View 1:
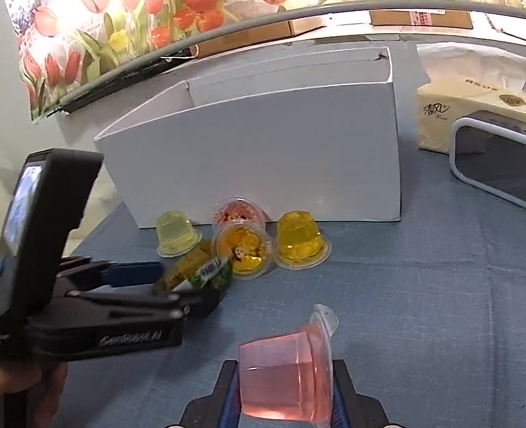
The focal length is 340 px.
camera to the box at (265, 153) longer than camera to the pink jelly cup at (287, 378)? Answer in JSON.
{"answer": true}
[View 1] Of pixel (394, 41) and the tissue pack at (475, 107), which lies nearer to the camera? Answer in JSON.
{"answer": "tissue pack at (475, 107)"}
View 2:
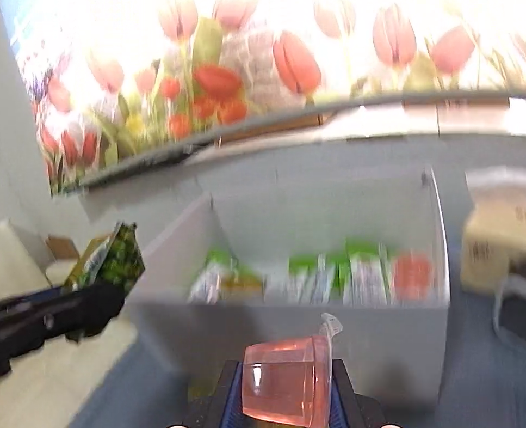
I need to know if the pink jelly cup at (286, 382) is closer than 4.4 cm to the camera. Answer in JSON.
{"answer": false}
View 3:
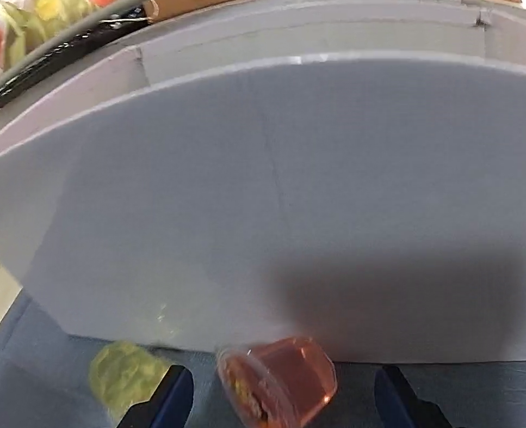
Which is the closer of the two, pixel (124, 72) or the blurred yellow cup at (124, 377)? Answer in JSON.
{"answer": "blurred yellow cup at (124, 377)"}
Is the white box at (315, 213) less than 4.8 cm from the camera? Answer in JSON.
{"answer": false}
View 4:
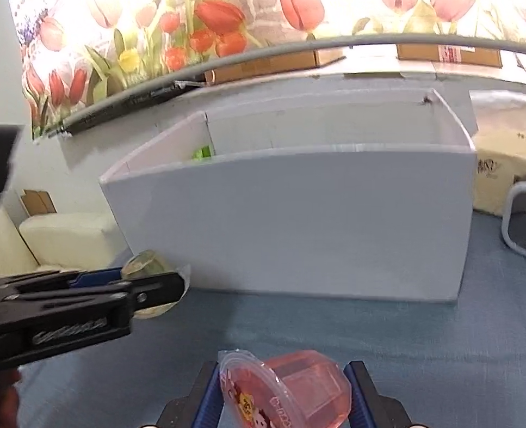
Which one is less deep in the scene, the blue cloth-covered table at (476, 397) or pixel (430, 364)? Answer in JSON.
{"answer": "blue cloth-covered table at (476, 397)"}
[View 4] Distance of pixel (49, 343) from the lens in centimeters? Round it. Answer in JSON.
{"answer_cm": 11}
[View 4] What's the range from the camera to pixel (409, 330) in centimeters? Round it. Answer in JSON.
{"answer_cm": 20}
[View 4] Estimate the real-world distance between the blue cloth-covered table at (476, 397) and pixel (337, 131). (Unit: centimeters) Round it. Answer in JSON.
{"answer_cm": 31}
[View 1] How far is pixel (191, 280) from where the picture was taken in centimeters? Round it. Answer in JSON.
{"answer_cm": 23}
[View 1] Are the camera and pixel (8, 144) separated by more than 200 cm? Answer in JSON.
{"answer": false}
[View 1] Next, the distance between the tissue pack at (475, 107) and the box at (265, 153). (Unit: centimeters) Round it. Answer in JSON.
{"answer_cm": 23}
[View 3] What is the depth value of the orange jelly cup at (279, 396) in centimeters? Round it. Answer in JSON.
{"answer_cm": 9}
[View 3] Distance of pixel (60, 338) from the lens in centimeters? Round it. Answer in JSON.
{"answer_cm": 17}
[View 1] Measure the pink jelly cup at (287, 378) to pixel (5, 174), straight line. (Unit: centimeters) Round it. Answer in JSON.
{"answer_cm": 153}
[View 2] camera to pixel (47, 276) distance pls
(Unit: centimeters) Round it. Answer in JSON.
{"answer_cm": 115}
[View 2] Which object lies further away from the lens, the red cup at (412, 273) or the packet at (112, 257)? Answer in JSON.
{"answer": "red cup"}
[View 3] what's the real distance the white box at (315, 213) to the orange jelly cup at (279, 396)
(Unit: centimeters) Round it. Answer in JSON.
{"answer_cm": 6}
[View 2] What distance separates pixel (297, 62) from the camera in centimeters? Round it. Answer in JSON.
{"answer_cm": 45}
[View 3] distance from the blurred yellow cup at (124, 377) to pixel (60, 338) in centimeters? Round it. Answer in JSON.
{"answer_cm": 9}
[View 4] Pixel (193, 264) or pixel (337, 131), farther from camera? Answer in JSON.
{"answer": "pixel (337, 131)"}
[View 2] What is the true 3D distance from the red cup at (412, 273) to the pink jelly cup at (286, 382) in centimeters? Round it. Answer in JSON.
{"answer_cm": 23}
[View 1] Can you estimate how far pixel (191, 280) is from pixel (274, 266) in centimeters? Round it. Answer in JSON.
{"answer_cm": 7}
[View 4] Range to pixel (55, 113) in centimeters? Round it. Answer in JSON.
{"answer_cm": 67}
